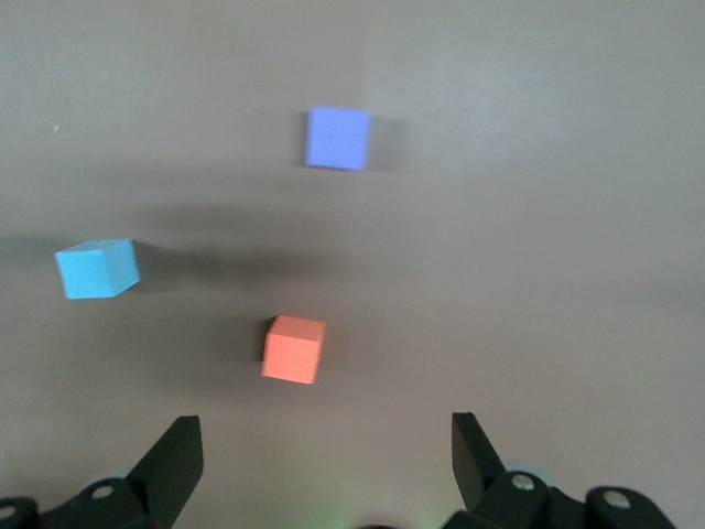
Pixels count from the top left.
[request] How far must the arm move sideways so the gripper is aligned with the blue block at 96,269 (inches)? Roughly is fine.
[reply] left 11 in
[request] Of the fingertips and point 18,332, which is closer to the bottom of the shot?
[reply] the fingertips
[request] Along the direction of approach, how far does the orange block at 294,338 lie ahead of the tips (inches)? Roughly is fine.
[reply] about 14 in
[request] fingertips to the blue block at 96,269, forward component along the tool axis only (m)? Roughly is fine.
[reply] about 0.34 m
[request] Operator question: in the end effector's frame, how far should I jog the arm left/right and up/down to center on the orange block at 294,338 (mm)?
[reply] left 60 mm and down 70 mm
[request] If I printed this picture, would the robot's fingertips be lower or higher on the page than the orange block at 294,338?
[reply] lower
